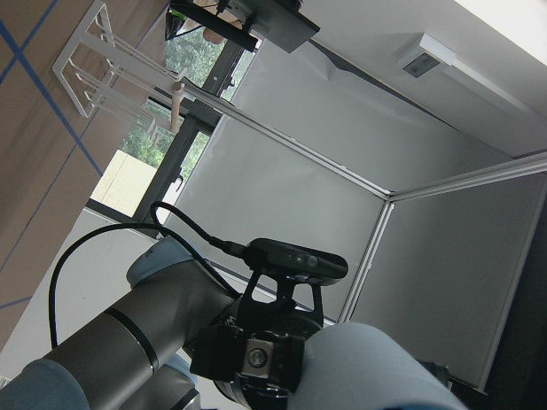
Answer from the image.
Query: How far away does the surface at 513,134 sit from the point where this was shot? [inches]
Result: 116.1 inches
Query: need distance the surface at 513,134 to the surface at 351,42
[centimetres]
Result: 133.9 centimetres
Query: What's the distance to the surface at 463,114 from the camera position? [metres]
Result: 2.994 metres
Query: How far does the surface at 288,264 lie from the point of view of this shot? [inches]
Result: 13.6 inches
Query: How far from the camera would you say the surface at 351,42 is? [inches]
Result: 110.2 inches
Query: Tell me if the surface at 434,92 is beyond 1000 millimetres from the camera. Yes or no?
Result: yes
